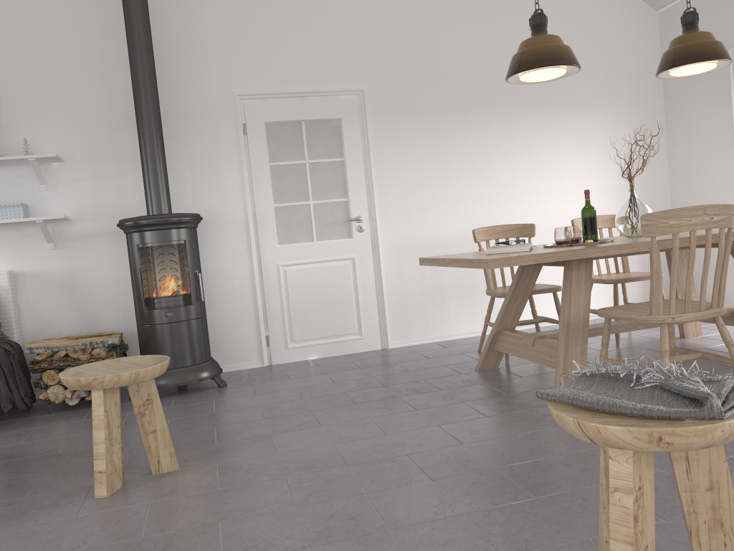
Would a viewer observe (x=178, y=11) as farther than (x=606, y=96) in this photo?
No

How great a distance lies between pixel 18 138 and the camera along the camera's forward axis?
4.41 meters

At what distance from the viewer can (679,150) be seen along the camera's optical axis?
5.55 m

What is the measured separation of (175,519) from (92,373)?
0.76 meters

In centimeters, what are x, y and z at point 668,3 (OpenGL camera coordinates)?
(259, 234, -546)

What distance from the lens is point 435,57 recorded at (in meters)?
5.14

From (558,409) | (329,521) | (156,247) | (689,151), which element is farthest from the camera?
(689,151)

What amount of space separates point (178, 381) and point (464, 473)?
7.70 feet

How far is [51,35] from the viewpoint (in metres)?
4.44

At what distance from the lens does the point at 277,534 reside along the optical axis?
2.01 m

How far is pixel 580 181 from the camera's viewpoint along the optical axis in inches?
216

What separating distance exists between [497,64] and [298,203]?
204 centimetres

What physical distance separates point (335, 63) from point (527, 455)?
3516mm

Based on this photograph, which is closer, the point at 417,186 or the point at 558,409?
the point at 558,409

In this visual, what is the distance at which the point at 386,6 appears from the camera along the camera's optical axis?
5025 millimetres

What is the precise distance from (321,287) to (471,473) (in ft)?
9.20

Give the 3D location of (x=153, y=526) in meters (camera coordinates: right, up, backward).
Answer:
(-0.72, -0.85, -2.15)

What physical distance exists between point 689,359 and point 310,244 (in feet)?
9.42

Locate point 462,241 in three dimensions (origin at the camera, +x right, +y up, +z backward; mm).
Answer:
(790, 281, -5245)

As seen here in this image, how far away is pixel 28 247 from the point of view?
4.45 metres

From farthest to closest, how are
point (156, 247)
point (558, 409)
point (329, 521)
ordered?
point (156, 247), point (329, 521), point (558, 409)

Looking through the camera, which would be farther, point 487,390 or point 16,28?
point 16,28

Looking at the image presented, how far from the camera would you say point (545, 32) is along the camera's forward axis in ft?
11.5
